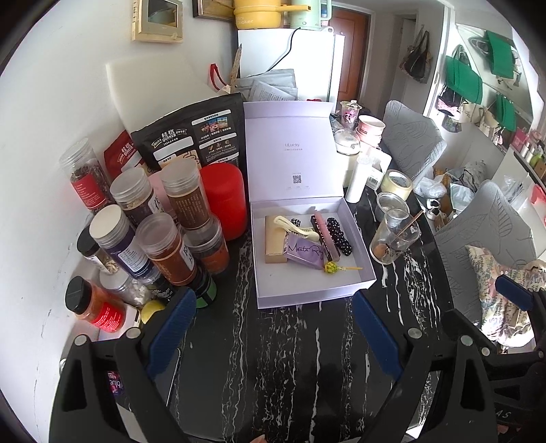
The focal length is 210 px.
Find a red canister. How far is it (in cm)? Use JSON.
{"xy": [224, 201], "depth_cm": 37.2}
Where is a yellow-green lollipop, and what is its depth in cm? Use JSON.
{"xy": [332, 268], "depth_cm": 40.1}
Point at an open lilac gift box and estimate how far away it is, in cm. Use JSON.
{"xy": [341, 293], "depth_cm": 36.9}
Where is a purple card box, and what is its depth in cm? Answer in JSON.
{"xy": [305, 255], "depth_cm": 40.6}
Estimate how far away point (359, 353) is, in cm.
31.5
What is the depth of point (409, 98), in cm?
162.2
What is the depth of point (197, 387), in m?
0.276
